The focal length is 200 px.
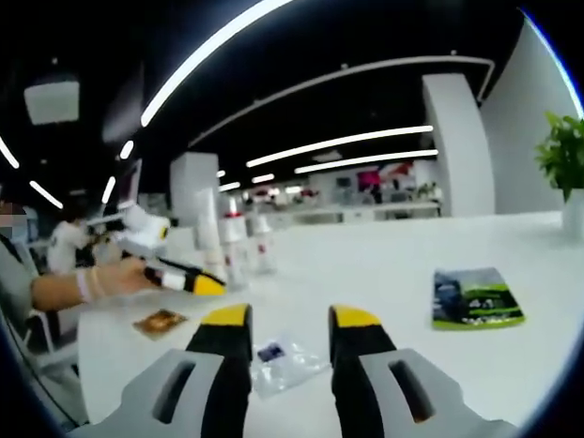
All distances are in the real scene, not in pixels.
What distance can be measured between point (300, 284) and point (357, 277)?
0.097 metres

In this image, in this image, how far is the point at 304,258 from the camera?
0.483 metres

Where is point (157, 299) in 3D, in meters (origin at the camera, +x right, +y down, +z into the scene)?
(-0.236, 0.141, 0.271)

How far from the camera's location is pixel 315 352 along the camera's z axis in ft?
0.490

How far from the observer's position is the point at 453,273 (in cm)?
23.1

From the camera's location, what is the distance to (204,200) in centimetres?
36.9

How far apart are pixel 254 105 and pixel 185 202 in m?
2.535

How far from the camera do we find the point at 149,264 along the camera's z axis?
238 mm

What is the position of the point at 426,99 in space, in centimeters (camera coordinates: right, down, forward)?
(199.5, -177.8, 206.3)

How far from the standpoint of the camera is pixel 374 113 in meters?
3.457

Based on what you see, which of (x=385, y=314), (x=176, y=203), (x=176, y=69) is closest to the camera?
(x=385, y=314)

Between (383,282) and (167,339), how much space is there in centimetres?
30.6

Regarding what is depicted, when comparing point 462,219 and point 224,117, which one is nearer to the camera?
point 462,219

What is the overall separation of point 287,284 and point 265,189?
507.2 cm

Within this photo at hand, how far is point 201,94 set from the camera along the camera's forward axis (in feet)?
8.669

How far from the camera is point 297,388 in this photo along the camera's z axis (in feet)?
0.352

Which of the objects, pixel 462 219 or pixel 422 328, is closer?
pixel 422 328

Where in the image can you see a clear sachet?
(281, 361)
